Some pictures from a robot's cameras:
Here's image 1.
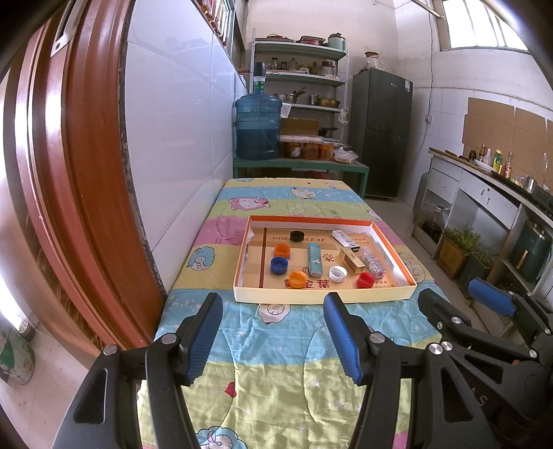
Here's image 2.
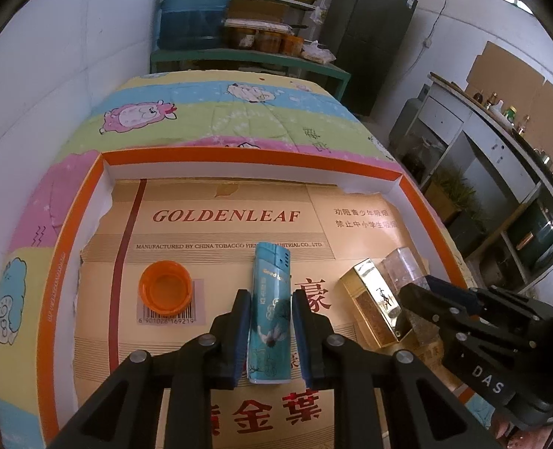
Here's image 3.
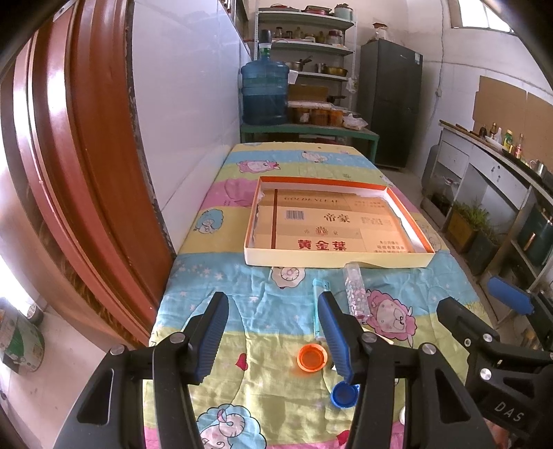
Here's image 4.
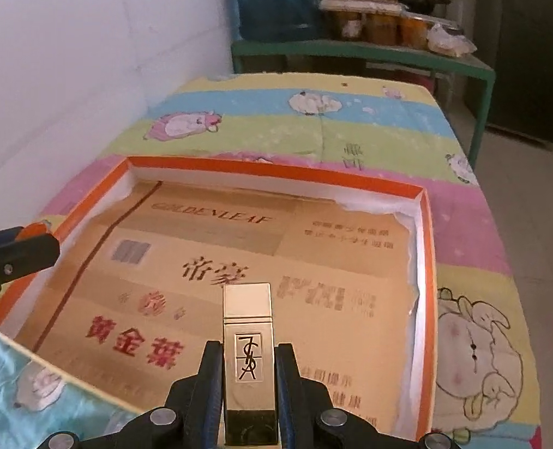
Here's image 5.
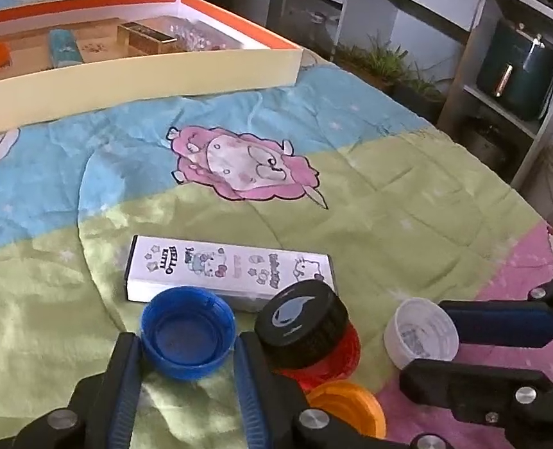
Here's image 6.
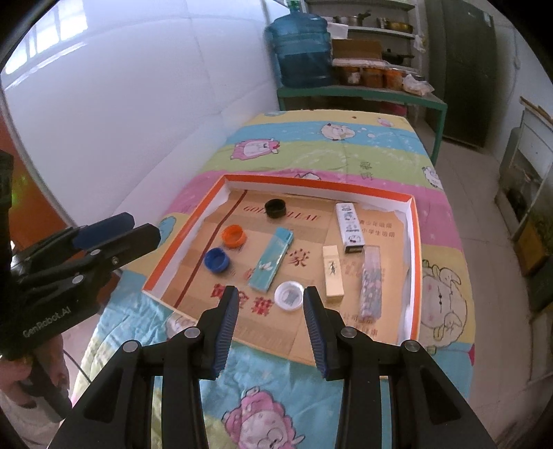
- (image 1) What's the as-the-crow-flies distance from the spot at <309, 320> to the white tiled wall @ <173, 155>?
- 14.0 in.
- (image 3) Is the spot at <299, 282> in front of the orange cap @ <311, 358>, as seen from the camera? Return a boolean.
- False
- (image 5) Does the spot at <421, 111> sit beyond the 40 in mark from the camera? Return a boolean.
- True
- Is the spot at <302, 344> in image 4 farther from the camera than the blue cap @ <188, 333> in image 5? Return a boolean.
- True
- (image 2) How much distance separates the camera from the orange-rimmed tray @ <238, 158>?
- 7.2 in.
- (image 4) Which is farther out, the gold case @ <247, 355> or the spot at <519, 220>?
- The spot at <519, 220>.
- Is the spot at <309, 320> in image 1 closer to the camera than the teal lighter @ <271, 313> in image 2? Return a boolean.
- False
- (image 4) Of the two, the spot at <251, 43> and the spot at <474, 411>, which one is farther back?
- The spot at <251, 43>.
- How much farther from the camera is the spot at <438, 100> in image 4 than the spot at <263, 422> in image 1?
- 65.6 in.
